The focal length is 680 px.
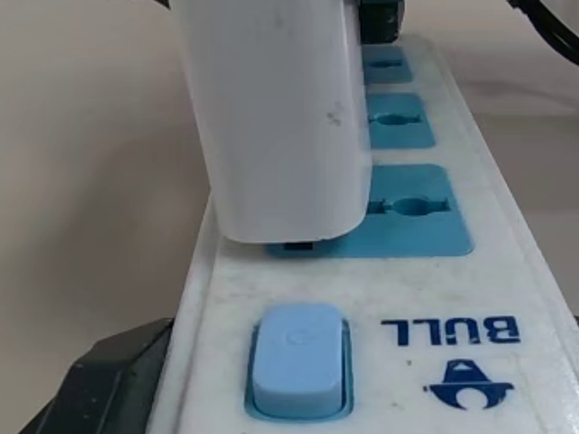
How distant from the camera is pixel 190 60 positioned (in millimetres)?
84

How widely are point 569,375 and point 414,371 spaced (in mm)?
19

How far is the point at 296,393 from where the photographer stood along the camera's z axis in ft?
0.247

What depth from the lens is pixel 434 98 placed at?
165 millimetres

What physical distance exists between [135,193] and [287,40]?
124 millimetres

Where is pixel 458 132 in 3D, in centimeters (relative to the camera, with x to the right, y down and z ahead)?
(3.6, -1.8, 14.7)

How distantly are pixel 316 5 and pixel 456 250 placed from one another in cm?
4.5

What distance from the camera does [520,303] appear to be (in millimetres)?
93

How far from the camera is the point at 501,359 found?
0.083m

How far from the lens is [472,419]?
0.246 feet

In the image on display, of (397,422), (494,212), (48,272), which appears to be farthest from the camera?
(48,272)

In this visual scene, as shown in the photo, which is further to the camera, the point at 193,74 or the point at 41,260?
the point at 41,260

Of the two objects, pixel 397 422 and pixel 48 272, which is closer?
pixel 397 422

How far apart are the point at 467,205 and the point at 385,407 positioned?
5.1 centimetres

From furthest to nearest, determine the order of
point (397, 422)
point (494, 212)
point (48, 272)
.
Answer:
point (48, 272) > point (494, 212) > point (397, 422)

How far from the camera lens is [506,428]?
0.074 meters

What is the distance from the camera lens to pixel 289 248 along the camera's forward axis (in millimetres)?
105

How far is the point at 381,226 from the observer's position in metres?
0.111

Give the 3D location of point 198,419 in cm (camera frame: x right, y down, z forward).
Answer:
(-1.0, 2.3, 7.6)

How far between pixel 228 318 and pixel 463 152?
0.226ft

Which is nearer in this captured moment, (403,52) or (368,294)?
(368,294)

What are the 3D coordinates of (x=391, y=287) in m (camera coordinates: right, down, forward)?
(0.015, 0.010, 0.096)
